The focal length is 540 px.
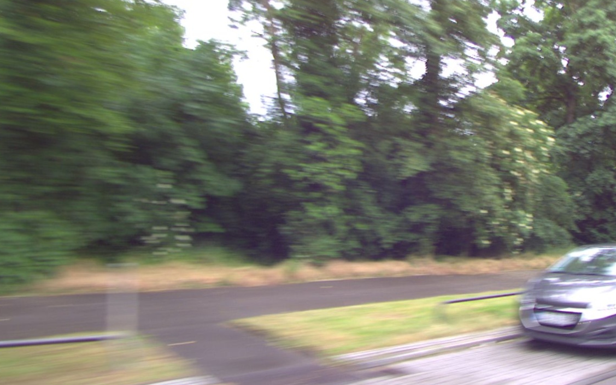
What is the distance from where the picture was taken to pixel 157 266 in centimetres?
1228

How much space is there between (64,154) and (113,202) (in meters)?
2.97

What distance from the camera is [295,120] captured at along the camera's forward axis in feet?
46.6

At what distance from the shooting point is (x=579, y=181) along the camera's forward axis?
24549mm

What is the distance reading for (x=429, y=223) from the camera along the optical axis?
16.4 m

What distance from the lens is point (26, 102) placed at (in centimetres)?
918

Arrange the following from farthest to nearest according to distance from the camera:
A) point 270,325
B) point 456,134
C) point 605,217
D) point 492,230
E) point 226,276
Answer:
point 605,217, point 492,230, point 456,134, point 226,276, point 270,325

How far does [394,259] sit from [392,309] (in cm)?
721

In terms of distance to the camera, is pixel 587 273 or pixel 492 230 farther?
pixel 492 230

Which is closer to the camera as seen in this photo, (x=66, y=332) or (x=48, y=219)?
(x=66, y=332)

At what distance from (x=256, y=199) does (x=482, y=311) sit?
11909 millimetres

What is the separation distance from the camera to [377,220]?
602 inches

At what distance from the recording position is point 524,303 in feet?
23.4

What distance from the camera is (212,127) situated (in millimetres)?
14843

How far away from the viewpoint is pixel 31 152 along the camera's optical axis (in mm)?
10696

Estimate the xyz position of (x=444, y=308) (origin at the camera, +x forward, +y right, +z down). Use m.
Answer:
(8.98, 2.34, 1.91)

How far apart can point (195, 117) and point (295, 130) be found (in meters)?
4.36

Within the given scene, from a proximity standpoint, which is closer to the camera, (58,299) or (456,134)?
(58,299)

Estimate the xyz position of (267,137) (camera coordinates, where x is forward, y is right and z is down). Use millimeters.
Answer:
(17756, -1242, -1669)

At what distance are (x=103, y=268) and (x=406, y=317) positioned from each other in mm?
7485

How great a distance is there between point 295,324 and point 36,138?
6213 millimetres

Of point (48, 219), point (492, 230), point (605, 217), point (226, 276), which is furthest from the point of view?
point (605, 217)

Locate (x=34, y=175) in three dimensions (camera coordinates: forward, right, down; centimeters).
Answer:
(1091, -513, -29)
